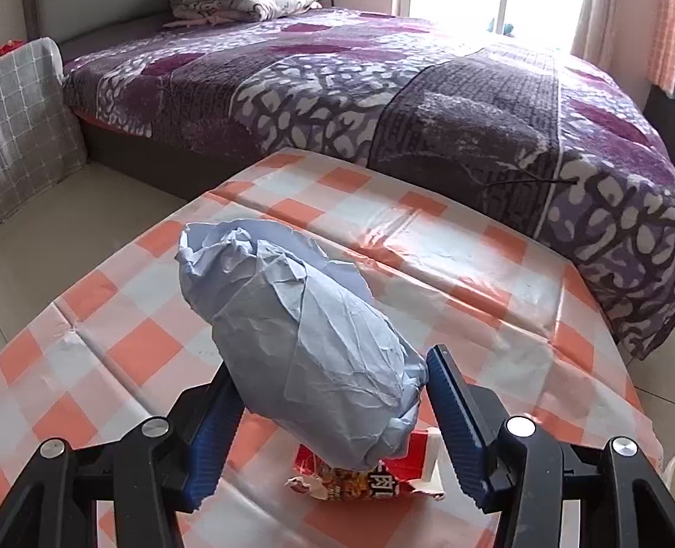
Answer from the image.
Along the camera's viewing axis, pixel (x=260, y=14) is 1.275 m out.
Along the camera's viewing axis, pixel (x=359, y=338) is 0.100 m out.
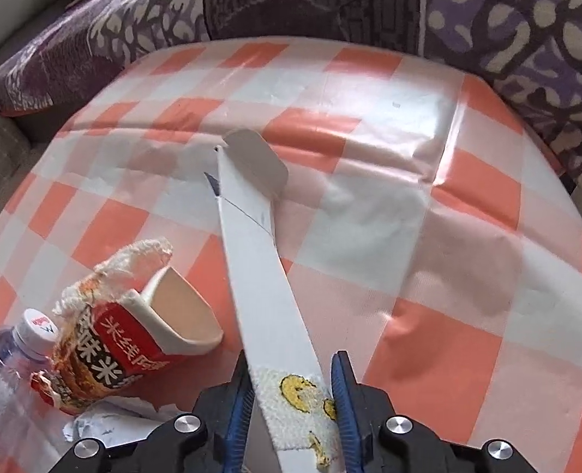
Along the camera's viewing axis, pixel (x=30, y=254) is 0.243 m out.
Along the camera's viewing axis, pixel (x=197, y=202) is 0.212 m out.
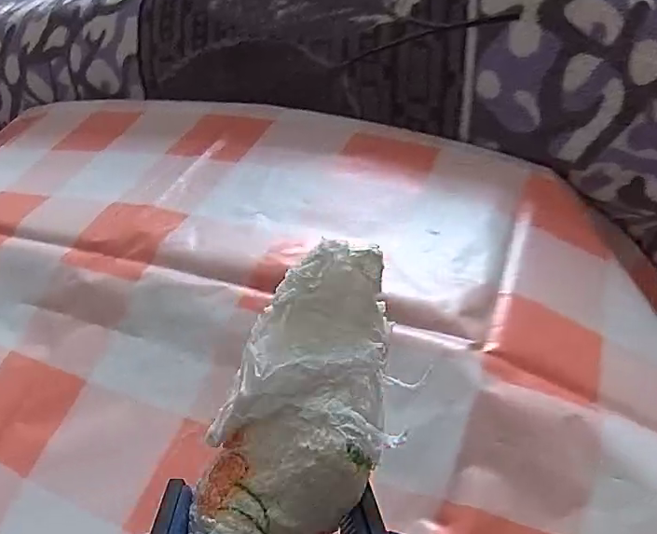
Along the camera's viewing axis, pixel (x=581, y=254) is 0.293 m out.
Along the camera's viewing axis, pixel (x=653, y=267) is 0.392 m out.
